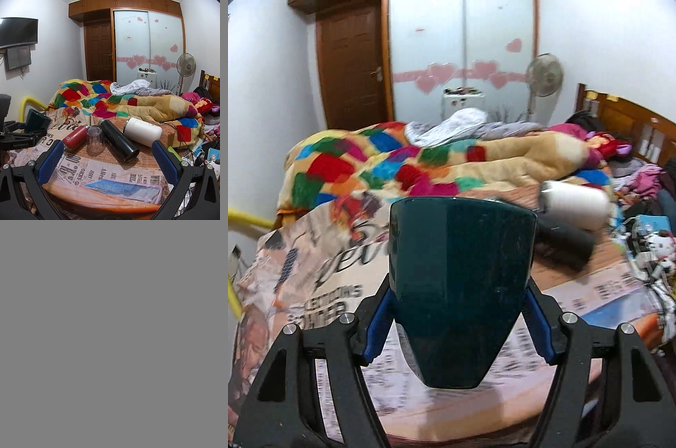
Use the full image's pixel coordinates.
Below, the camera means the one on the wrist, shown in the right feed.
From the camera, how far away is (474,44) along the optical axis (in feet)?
4.849

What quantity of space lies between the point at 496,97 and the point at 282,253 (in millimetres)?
2201

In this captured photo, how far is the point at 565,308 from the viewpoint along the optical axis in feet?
0.860

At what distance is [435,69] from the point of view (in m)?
1.609

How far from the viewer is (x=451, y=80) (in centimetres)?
170.8

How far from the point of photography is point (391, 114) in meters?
1.787

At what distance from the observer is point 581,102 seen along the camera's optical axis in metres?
1.233

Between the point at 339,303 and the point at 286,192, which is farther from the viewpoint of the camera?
the point at 286,192

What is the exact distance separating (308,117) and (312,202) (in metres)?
2.068

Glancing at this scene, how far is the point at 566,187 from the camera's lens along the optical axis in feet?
1.110

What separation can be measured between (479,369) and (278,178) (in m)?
1.906

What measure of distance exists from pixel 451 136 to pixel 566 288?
30.21 inches

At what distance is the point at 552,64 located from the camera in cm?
126.5

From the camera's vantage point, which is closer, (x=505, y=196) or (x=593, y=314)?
(x=593, y=314)

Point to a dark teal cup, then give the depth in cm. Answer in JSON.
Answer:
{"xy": [461, 283], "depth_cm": 7.6}

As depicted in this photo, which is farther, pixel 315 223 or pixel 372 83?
pixel 372 83

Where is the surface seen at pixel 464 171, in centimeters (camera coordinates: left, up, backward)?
(-4.3, 17.9, -70.3)

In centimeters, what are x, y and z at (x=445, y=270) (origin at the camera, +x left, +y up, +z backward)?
(0.2, -1.7, -7.6)
